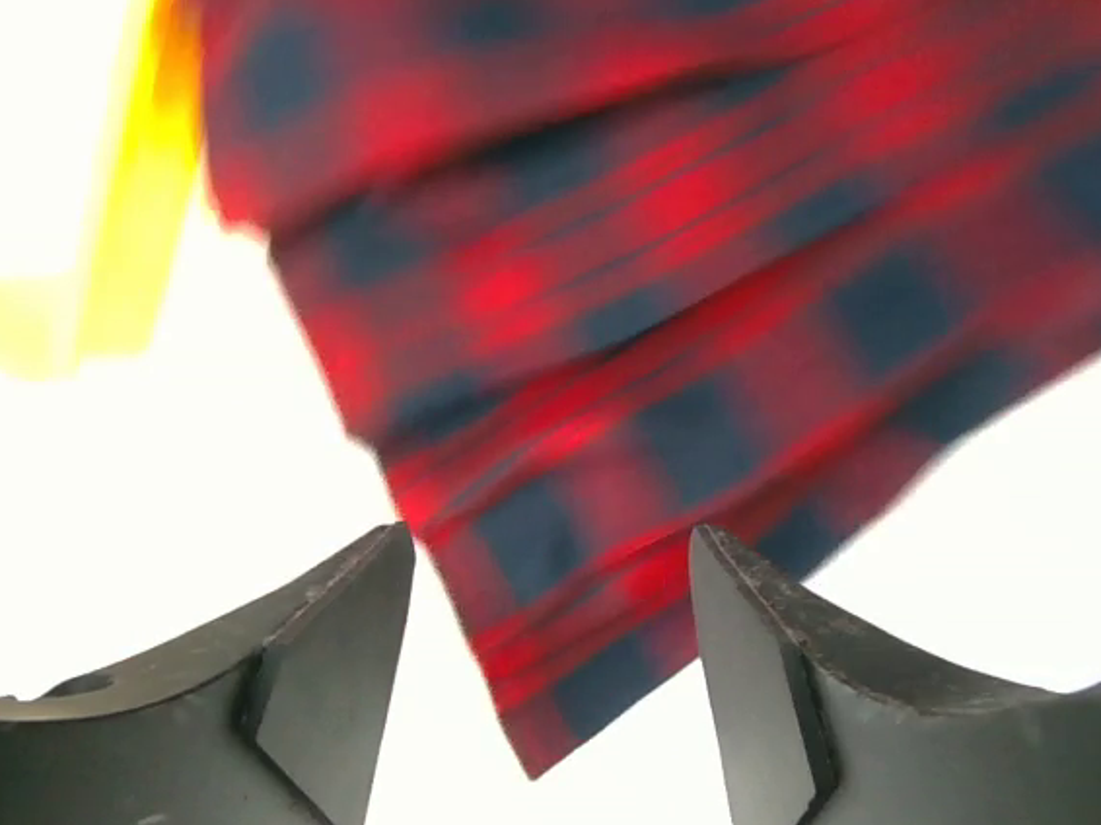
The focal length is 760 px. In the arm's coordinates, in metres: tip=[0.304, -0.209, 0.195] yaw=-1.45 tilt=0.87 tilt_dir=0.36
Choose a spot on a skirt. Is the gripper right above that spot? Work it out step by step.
Skirt: pixel (594, 619)
Where the gripper would land: (672, 473)
Gap right in the picture ≈ -0.034 m
Gap up in the picture ≈ -0.062 m
Picture right, in the arm's axes = (cos(yaw), sin(yaw)) = (cos(-1.45), sin(-1.45)) = (0.121, -0.993)
Picture up, in the arm's axes = (-sin(yaw), cos(yaw)) = (0.993, 0.121)
Move = gap right × picture right + gap up × picture up = -0.034 × (0.121, -0.993) + (-0.062) × (0.993, 0.121) = (-0.066, 0.026) m
Target = tip + move = (0.304, -0.209) + (-0.066, 0.026) = (0.238, -0.183) m
Distance to move = √((-0.066)² + 0.026²) = 0.071 m
Lined up (within 0.02 m)? 0.071 ≥ 0.02, so no
